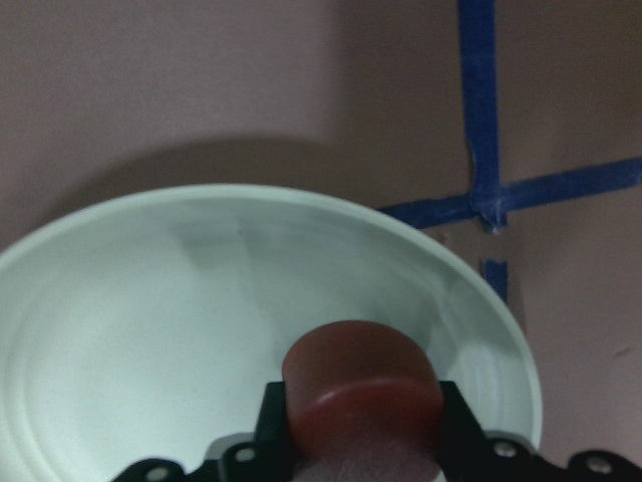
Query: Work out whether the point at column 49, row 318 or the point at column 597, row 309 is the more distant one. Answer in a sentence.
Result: The point at column 597, row 309 is farther.
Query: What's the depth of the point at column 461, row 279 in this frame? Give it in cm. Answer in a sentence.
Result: The camera is 13.7 centimeters from the point at column 461, row 279.
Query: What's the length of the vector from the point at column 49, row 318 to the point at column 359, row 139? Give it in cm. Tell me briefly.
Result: 11.0 centimeters
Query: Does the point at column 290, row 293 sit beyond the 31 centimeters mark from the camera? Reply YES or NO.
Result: NO
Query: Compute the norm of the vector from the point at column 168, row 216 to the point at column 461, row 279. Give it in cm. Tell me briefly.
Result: ~8.6 centimeters
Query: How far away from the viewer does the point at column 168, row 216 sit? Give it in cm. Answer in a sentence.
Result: It's roughly 12.8 centimeters from the lens.
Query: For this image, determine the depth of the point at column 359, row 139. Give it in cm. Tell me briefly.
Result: Depth: 13.7 centimeters.
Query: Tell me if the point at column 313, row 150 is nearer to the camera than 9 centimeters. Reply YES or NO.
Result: NO
